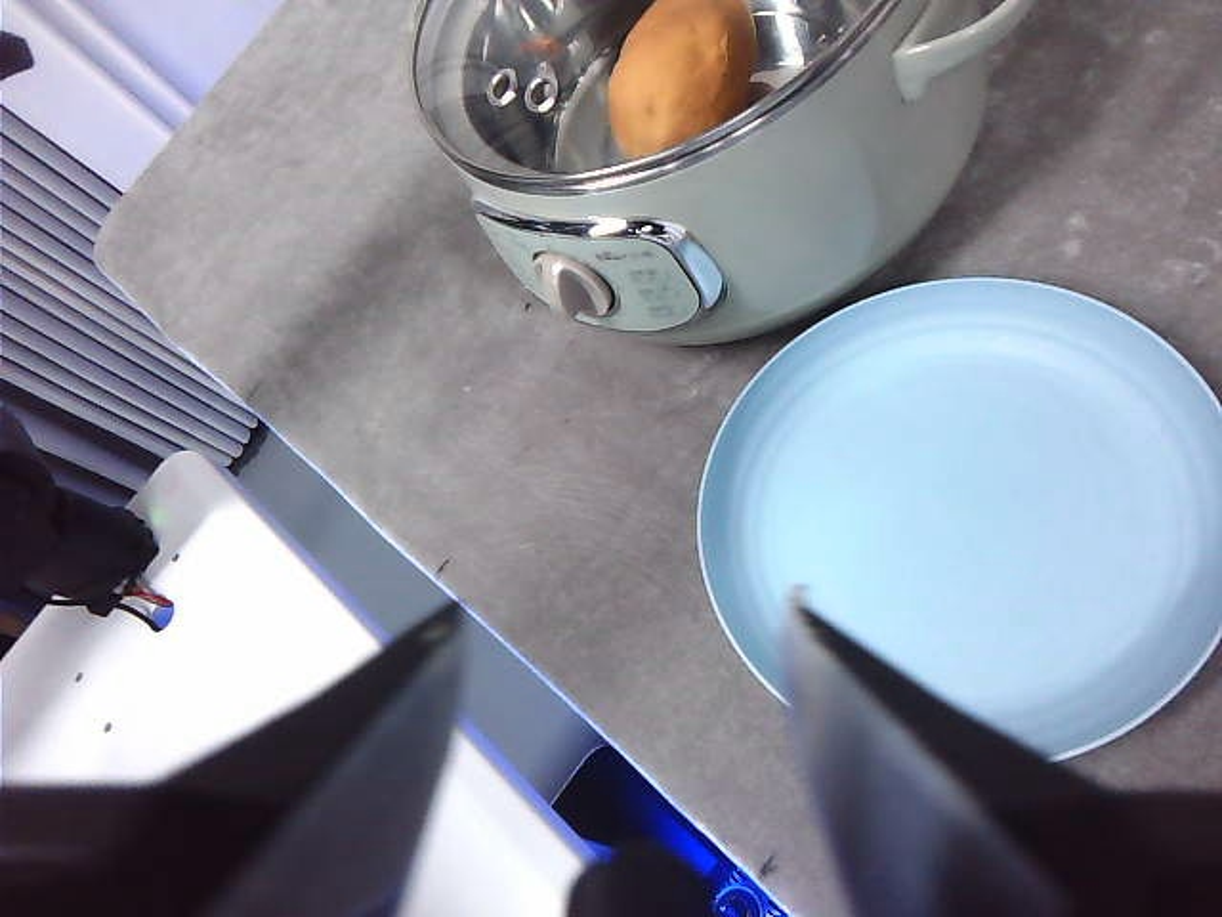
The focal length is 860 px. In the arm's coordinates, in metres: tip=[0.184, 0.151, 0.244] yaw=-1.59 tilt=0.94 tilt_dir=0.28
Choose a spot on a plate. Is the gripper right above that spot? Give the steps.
Plate: at (974, 505)
Going straight down, the gripper lands at: (851, 813)
Offset right in the picture ≈ 0.064 m
Offset up in the picture ≈ 0.112 m
Picture right, in the arm's axes = (cos(yaw), sin(yaw)) = (cos(-1.59), sin(-1.59)) = (-0.019, -1.000)
Picture up, in the arm's axes = (-sin(yaw), cos(yaw)) = (1.000, -0.019)
Move = offset right × picture right + offset up × picture up = 0.064 × (-0.019, -1.000) + 0.112 × (1.000, -0.019) = (0.111, -0.066) m
New position = tip + move = (0.184, 0.151) + (0.111, -0.066) = (0.295, 0.085) m
Length of the move = √(0.111² + (-0.066)²) = 0.129 m
Lined up (within 0.02 m)? 0.129 ≥ 0.02, so no
